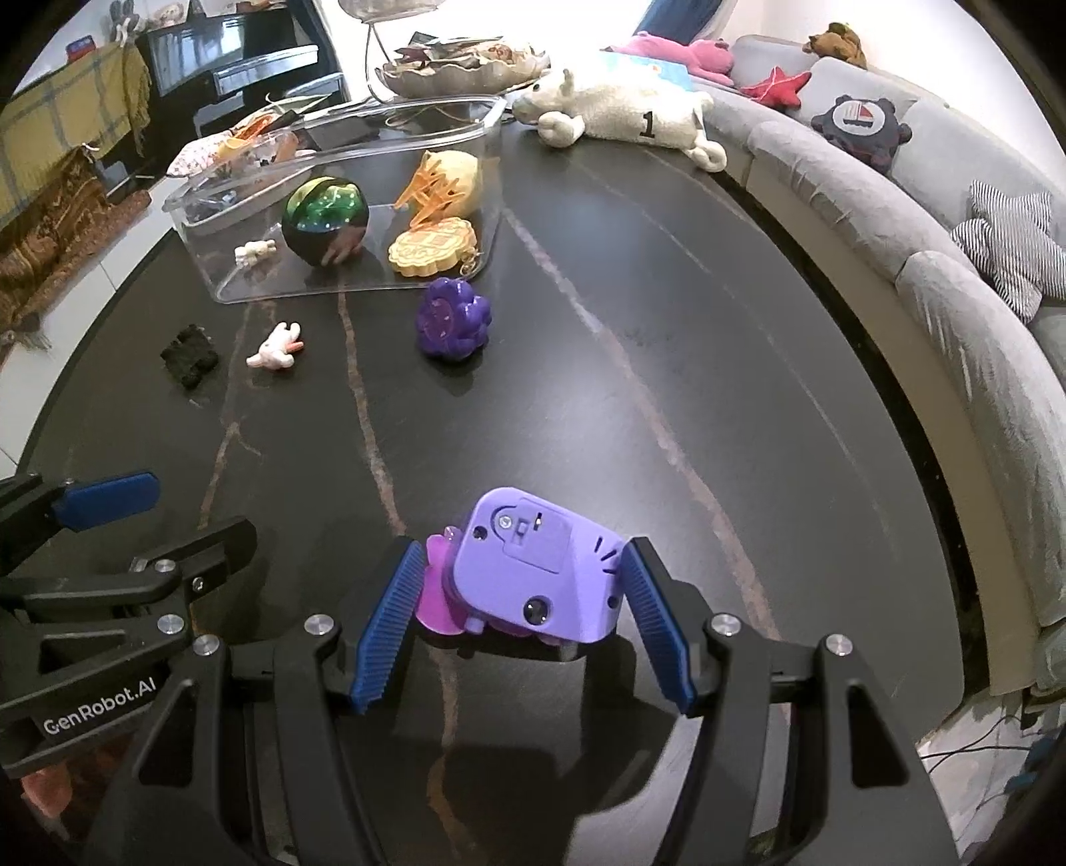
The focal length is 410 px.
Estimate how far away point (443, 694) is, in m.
0.115
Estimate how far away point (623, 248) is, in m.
0.262
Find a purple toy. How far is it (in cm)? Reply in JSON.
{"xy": [453, 317], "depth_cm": 17.7}
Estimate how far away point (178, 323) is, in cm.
23.4
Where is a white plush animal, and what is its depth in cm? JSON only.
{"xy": [623, 106], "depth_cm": 39.0}
